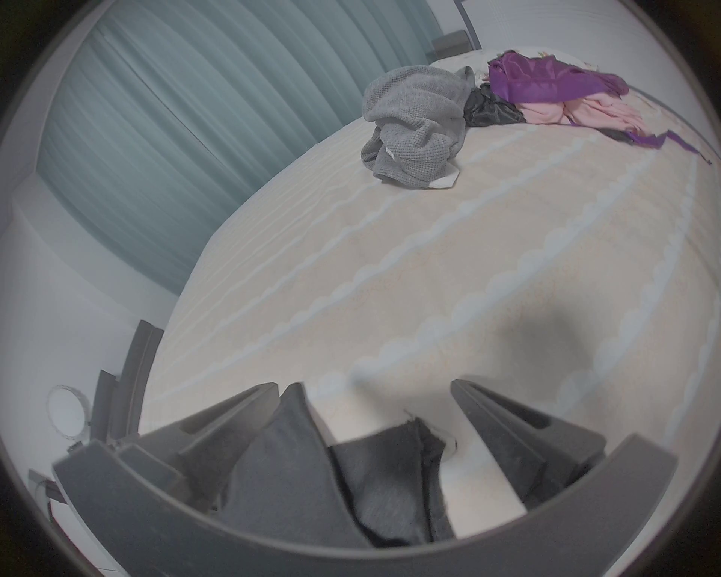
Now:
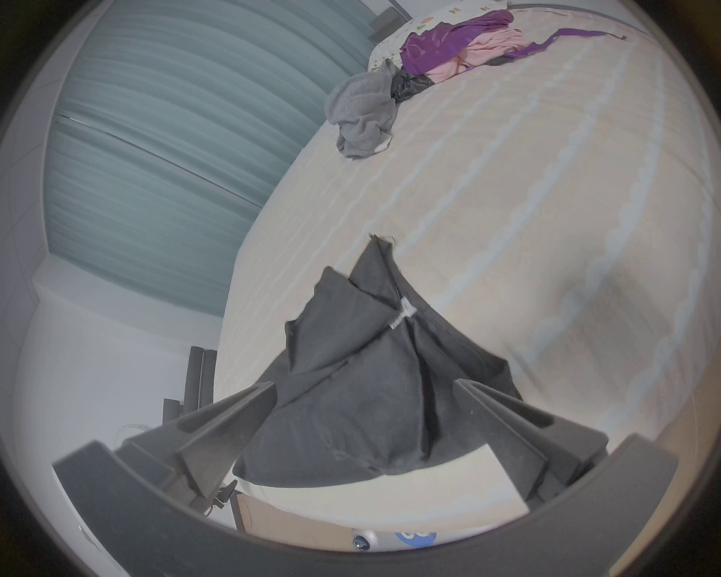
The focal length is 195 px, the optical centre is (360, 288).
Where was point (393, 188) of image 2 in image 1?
[467, 286]
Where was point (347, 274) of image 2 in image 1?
[330, 434]
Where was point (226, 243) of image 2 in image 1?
[203, 221]
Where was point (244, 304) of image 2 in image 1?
[188, 318]
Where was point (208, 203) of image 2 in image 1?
[197, 171]
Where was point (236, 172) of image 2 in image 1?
[237, 148]
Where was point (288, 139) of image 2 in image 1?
[305, 131]
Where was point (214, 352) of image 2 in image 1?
[160, 335]
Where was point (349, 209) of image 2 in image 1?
[360, 280]
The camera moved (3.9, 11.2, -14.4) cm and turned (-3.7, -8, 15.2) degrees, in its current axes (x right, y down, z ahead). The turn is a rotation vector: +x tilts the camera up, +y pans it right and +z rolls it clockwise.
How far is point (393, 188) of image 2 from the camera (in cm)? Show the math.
Same point in image 1: (467, 286)
Lens distortion: too large to triangulate
Depth by eye ≈ 25.5 cm
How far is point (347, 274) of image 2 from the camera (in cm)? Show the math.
Same point in image 1: (330, 434)
Lens distortion: too large to triangulate
Depth by eye ≈ 26.4 cm
